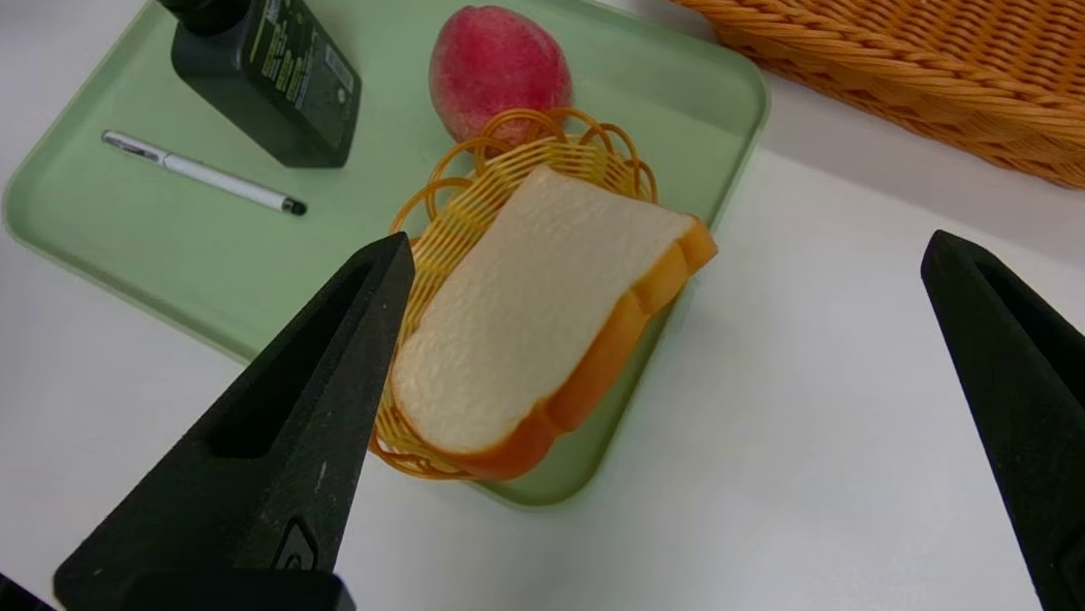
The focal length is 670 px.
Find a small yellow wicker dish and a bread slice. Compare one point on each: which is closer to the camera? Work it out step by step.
Small yellow wicker dish: at (590, 155), depth ≈ 33.1 cm
Bread slice: at (586, 255), depth ≈ 27.6 cm
Depths: 27.6 < 33.1
Answer: bread slice
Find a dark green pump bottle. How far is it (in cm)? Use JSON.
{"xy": [255, 54], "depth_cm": 29.5}
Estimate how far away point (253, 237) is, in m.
0.373
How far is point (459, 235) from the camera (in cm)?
32.4
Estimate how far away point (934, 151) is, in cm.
35.9
